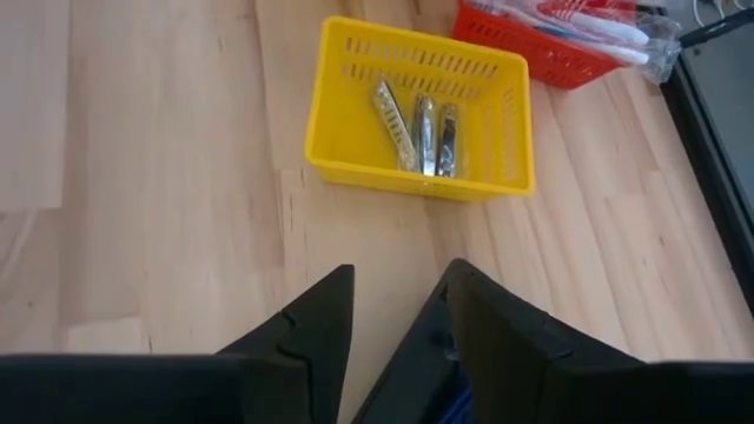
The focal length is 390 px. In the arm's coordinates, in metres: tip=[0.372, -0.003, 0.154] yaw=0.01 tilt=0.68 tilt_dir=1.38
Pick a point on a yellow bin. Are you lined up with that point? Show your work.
Yellow bin: pixel (473, 75)
Where the gripper would land if it went straight down: (349, 311)
Gap right in the image ≈ 0.091 m
Gap up in the image ≈ 0.181 m
Image right, in the arm's axes = (cos(yaw), sin(yaw)) = (cos(0.01), sin(0.01)) = (1.000, 0.010)
Image up, in the arm's axes = (-sin(yaw), cos(yaw)) = (-0.010, 1.000)
Move = gap right × image right + gap up × image up = 0.091 × (1.000, 0.010) + 0.181 × (-0.010, 1.000) = (0.089, 0.182) m
Goal = tip + move = (0.372, -0.003) + (0.089, 0.182) = (0.461, 0.179) m
Length of the move = √(0.089² + 0.182²) = 0.203 m
Lined up (within 0.02 m)? 0.203 ≥ 0.02, so no
